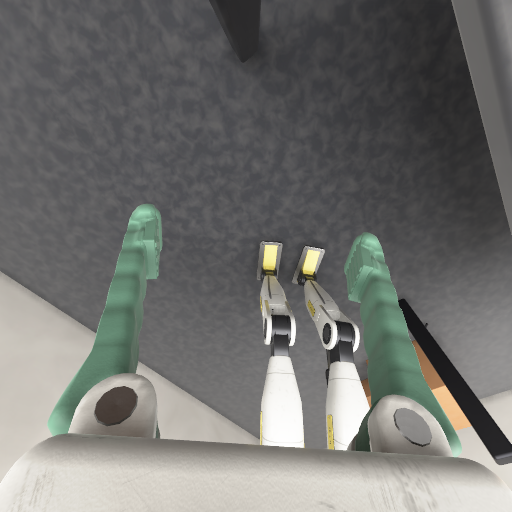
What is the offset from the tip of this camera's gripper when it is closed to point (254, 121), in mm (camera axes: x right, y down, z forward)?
(-7, -491, 796)

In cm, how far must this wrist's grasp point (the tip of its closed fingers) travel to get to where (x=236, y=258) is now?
111.7

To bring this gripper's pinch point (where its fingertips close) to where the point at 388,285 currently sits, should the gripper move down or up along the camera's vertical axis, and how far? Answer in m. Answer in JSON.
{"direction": "down", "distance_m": 0.026}

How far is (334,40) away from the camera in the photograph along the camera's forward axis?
850 millimetres

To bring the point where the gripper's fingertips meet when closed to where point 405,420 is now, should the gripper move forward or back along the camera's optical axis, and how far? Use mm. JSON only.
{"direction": "back", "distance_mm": 107}

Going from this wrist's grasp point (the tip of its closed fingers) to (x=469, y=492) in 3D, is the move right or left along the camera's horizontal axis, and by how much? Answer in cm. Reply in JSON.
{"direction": "right", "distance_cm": 3.9}

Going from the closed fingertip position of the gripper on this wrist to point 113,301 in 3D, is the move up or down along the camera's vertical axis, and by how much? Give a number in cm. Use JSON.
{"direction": "down", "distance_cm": 2.8}

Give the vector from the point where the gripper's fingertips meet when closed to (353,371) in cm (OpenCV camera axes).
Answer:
(27.6, 34.0, 56.6)

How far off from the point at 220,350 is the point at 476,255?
1.487m

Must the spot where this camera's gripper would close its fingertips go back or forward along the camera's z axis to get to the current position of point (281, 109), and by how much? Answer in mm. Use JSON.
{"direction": "forward", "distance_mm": 776}

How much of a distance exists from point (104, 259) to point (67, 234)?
190mm

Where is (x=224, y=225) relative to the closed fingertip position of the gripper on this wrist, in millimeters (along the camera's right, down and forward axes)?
(-146, -129, 1019)

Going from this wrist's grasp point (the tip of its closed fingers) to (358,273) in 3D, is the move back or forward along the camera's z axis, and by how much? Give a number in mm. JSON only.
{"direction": "back", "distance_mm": 30}

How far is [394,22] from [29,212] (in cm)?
158.2

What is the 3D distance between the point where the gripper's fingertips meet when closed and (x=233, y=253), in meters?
1.103

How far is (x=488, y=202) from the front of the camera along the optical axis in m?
1.140

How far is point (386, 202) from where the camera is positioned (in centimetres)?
113.9

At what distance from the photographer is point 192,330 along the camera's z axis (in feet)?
5.102

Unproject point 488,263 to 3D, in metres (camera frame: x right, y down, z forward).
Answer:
(1.167, 0.038, 1.308)

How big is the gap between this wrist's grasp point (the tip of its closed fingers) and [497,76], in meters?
0.308
